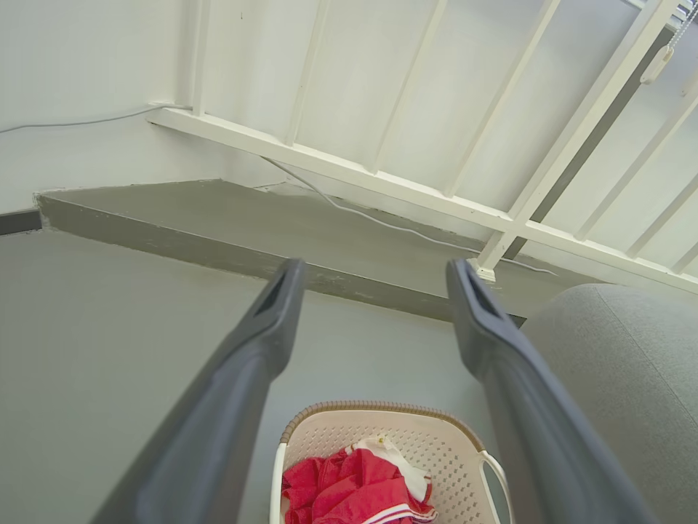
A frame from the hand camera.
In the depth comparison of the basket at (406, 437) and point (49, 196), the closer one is the basket at (406, 437).
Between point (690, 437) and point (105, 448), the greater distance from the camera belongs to point (105, 448).
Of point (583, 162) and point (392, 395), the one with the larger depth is point (583, 162).
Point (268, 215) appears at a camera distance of 89 centimeters.
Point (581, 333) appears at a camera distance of 57 centimeters.
